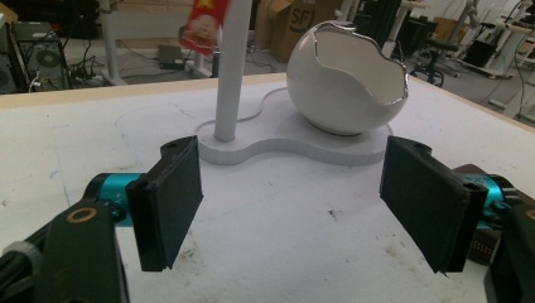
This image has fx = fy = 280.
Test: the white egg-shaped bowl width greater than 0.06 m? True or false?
True.
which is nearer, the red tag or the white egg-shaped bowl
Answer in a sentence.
It looks like the red tag is nearer.
